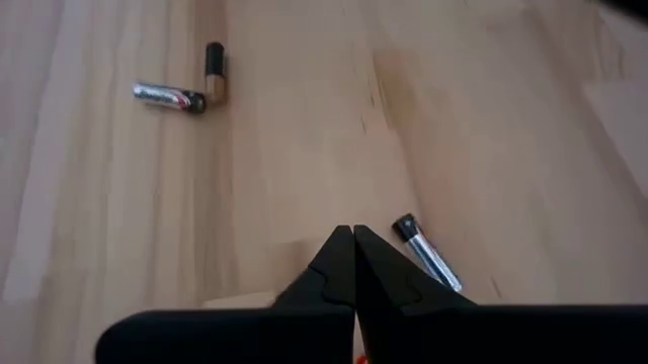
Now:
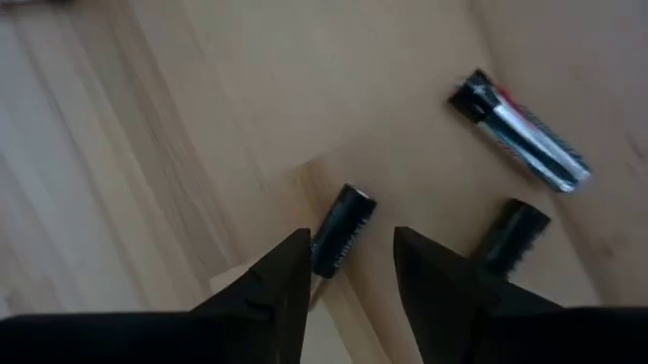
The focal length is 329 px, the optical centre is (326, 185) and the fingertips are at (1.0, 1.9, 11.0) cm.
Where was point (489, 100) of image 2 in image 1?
[412, 231]
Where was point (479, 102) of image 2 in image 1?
[406, 230]
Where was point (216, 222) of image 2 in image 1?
[228, 263]
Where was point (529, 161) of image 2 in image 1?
[429, 272]
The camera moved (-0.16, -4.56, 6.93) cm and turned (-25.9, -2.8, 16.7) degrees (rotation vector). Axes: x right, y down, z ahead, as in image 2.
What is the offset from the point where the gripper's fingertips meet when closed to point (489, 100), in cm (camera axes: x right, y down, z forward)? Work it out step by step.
Same point in image 1: (412, 231)
Lens distortion: small
Without the rotation = (412, 231) rotated by (25.9, 2.8, -16.7) degrees = (423, 48)
Shift in x = 423 - 489 = -66 px
Pixels from centre = 423 - 326 = 97 px
Depth = (focal length · move right - pixels from centre · move ahead) / shift = (329 · (-0.16) - 97 · 6.93) / (-66) = (-52.64 - 672.21) / (-66) = -724.85 / (-66) = 11.0 cm
Right of the camera = (x - centre x) · depth / focal length = (489 - 326) · 11.0 / 329 = 5.4 cm
Down from the camera = (y - centre y) · depth / focal length = (100 - 185) · 11.0 / 329 = -2.8 cm
From the fingertips = (right, down, depth) - fingertips = (5.4, -2.8, 11.0) - (1.0, 1.9, 11.0) = (4.4, -4.7, 0.0) cm
If I closed now, would that point be between the fingertips? no
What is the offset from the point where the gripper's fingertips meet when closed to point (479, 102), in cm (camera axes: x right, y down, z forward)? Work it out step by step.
Same point in image 1: (406, 230)
Lens distortion: small
Without the rotation = (406, 230) rotated by (25.9, 2.8, -16.7) degrees = (416, 49)
Shift in x = 416 - 479 = -63 px
Pixels from centre = 416 - 326 = 90 px
Depth = (focal length · move right - pixels from centre · move ahead) / shift = (329 · (-0.16) - 90 · 6.93) / (-63) = (-52.64 - 623.7) / (-63) = -676.34 / (-63) = 10.7 cm
Right of the camera = (x - centre x) · depth / focal length = (479 - 326) · 10.7 / 329 = 5.0 cm
Down from the camera = (y - centre y) · depth / focal length = (102 - 185) · 10.7 / 329 = -2.7 cm
From the fingertips = (right, down, depth) - fingertips = (5.0, -2.7, 10.7) - (1.0, 1.9, 11.0) = (4.0, -4.6, -0.3) cm
If I closed now, would that point be between the fingertips? no
